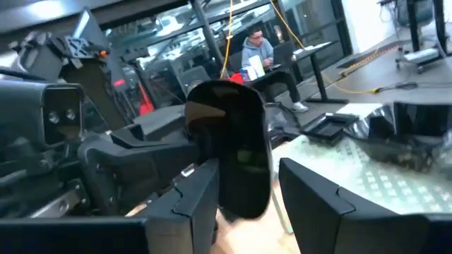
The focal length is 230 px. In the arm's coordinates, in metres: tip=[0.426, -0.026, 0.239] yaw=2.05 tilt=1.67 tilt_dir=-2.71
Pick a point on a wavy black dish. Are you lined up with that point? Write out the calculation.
Wavy black dish: at (393, 129)
Where the gripper would land if lowered vertically: below the image
Offset right in the image ~ 0.153 m
Offset up in the image ~ 0.160 m
Image right, in the arm's axes = (cos(yaw), sin(yaw)) = (cos(2.05), sin(2.05)) = (-0.461, 0.887)
Image up, in the arm's axes = (-sin(yaw), cos(yaw)) = (-0.887, -0.461)
Move = offset right * image right + offset up * image up = 0.153 * (-0.461, 0.887) + 0.160 * (-0.887, -0.461) = (-0.212, 0.062) m
New position = tip + move = (0.426, -0.026) + (-0.212, 0.062) = (0.214, 0.036) m
Length of the move = sqrt((-0.212)**2 + 0.062**2) = 0.221 m
Lined up (within 0.02 m)? 0.221 >= 0.02, so no
